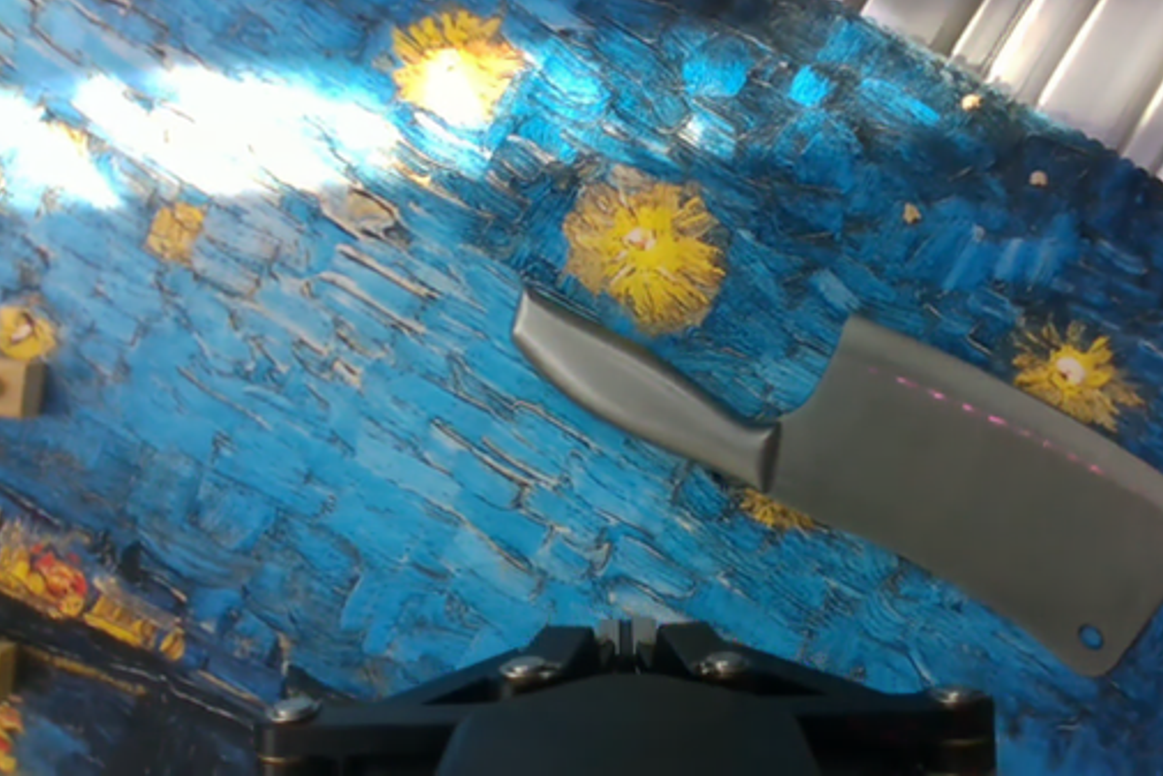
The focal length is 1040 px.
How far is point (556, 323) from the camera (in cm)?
39.9
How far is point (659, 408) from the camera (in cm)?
40.7
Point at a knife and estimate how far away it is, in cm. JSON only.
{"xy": [929, 461], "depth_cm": 41.8}
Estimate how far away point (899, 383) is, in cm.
41.5
